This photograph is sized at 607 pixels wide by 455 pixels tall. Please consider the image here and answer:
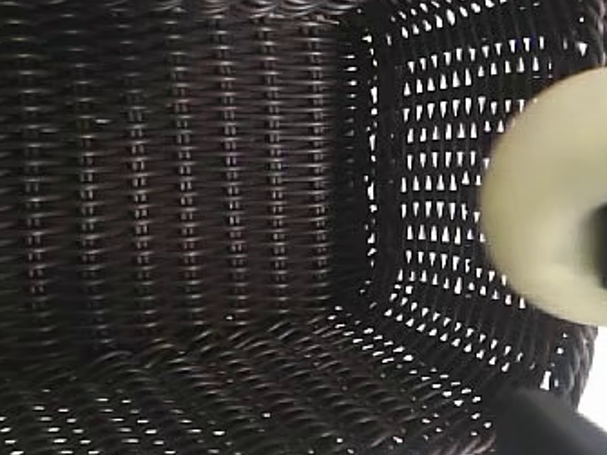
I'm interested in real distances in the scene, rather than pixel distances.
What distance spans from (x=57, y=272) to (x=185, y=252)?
5.0 centimetres

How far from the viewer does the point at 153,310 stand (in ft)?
1.091

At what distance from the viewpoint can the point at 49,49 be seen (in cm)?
30.2

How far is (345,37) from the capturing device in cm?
36.9

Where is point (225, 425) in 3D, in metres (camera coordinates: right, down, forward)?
(-0.025, 0.062, 0.294)

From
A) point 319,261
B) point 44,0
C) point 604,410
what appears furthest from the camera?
point 604,410

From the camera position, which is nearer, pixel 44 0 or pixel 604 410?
pixel 44 0

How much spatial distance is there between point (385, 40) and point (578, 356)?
0.138 metres

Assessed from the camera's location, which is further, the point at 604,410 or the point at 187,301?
the point at 604,410

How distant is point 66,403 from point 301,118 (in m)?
0.144

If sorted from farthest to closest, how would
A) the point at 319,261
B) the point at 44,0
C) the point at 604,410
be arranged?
the point at 604,410 > the point at 319,261 > the point at 44,0

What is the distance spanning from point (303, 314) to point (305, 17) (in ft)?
0.379

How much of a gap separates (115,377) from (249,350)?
0.056 meters

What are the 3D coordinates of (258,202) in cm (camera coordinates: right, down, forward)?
(-1.7, -1.0, 35.7)

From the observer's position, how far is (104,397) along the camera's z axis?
29.4cm

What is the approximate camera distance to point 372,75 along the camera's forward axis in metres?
0.379

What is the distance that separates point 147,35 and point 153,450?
14.1 centimetres

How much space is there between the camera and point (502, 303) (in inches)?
13.70

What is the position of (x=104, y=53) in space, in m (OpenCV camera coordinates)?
(-0.067, -0.059, 0.314)

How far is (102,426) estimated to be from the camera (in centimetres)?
28.0

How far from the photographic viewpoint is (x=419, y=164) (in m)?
0.370

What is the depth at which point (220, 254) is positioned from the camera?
34.8cm
